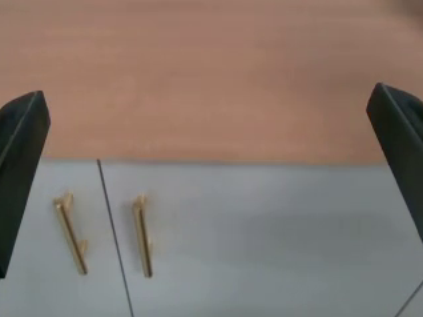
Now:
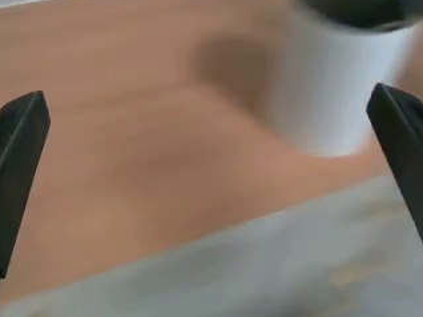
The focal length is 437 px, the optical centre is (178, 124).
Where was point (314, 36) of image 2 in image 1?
out of view
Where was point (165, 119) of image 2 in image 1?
[346, 35]
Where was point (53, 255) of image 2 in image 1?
[185, 120]
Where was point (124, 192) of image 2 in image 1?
[281, 86]
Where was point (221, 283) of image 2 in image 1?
[361, 264]
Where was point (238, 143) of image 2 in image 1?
out of view
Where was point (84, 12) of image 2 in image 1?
out of view
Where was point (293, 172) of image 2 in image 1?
out of view
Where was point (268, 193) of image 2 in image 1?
out of view
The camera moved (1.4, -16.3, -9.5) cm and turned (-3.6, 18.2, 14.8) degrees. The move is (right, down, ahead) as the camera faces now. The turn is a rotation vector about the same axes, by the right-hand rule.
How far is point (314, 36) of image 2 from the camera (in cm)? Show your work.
Same point in image 1: out of view, so can't triangulate
Estimated depth ≈ 49.7 cm
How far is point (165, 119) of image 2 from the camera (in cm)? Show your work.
Same point in image 1: (346, 35)
Lens distortion: small
Corrected for the turn = (346, 35) rotated by (3.6, -18.2, -14.8) degrees = (173, -9)
Disparity in y = -9 − 119 = -128 px
Pixels from centre = -9 − 124 = -133 px
Depth = (focal length × move down − pixels from centre × move ahead) ÷ disparity = (437 × (-16.3) − (-133) × (-9.5)) ÷ (-128) = (-7123.1 − 1263.5) ÷ (-128) = -8386.6 ÷ (-128) = 65.5 cm
